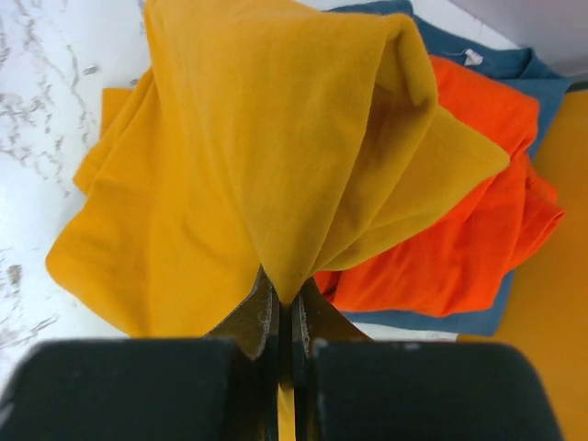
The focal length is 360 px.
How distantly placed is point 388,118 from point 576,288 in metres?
0.310

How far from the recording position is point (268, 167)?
0.121 meters

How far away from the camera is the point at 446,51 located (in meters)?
0.325

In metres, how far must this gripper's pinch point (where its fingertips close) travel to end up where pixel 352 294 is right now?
0.129

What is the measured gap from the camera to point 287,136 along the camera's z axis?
0.117 m

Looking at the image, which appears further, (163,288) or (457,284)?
(457,284)

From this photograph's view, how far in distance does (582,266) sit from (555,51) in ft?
0.709

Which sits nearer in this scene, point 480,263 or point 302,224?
point 302,224

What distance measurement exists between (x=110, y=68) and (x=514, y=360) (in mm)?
278

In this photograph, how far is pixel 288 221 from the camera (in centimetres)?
11.5

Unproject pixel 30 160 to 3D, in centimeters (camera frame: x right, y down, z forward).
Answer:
(-17.0, -4.0, 23.1)

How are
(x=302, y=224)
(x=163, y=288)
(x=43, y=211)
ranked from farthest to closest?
1. (x=43, y=211)
2. (x=163, y=288)
3. (x=302, y=224)

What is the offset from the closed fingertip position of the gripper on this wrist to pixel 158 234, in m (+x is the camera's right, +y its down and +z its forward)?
(-0.081, -0.012, 0.072)

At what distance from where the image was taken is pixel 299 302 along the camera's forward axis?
3.95 inches

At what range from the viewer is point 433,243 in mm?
300

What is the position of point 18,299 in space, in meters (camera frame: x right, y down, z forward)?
(-0.184, 0.053, 0.239)

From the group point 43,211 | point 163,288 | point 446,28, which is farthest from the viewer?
point 446,28

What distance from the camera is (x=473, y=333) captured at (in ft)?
1.185

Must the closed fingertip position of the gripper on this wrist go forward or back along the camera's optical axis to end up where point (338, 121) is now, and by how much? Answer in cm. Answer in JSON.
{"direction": "back", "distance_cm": 3.7}

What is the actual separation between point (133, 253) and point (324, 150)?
16.1 centimetres

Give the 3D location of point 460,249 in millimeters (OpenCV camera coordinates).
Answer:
(145, 24, 307)

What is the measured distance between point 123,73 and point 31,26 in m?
0.056

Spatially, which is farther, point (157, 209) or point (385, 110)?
point (157, 209)

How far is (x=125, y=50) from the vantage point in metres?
0.242

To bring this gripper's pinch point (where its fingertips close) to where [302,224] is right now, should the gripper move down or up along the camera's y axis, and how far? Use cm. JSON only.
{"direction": "up", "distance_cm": 2.0}

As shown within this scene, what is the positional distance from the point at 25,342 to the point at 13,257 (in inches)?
2.34

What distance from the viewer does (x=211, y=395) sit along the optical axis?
32 mm
